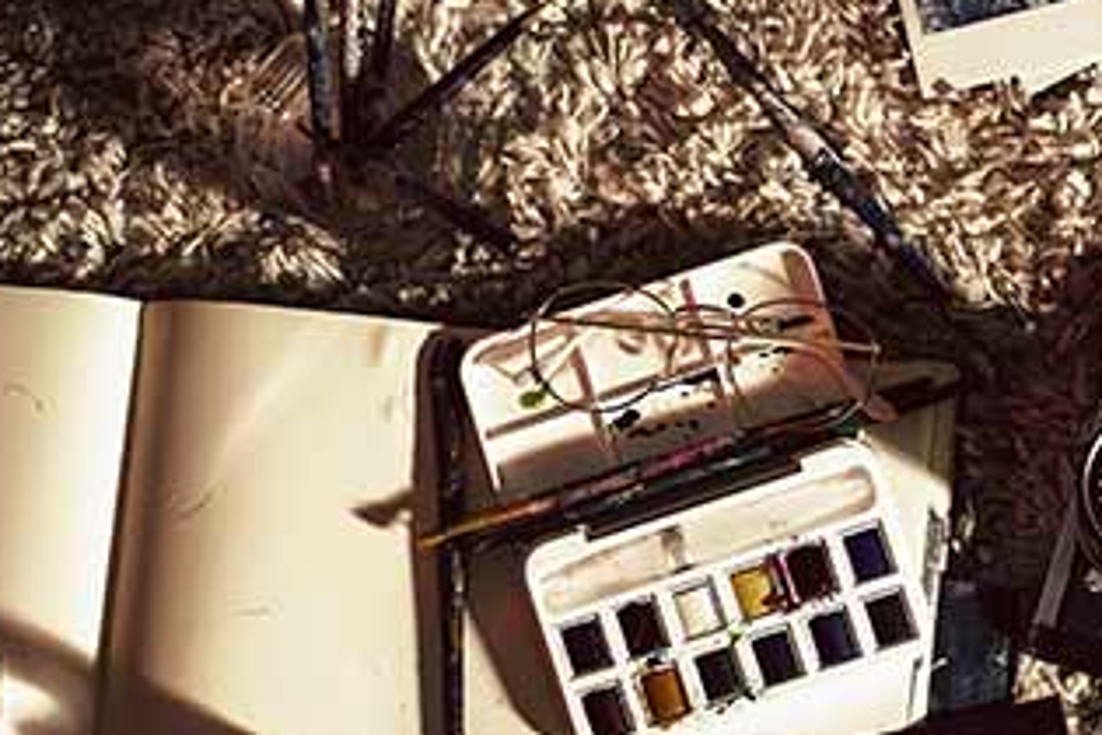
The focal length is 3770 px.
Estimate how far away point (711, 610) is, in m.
1.288
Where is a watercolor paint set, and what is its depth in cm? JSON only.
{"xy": [739, 540], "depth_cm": 128.9}
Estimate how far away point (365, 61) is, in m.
1.343
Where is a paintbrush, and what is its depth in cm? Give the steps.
Position in the image: (673, 470)
Edge pixels: (421, 547), (953, 386)
Size in the image = sqrt((953 - 421)**2 + (547 - 386)**2) = 556 px
True size ~ 19.0 cm
Distance = focal length * true size / size in the image = 3770 * 19.0 / 556 = 128.8 cm
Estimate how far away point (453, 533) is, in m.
1.288
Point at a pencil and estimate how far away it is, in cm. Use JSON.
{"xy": [449, 582], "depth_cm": 130.7}
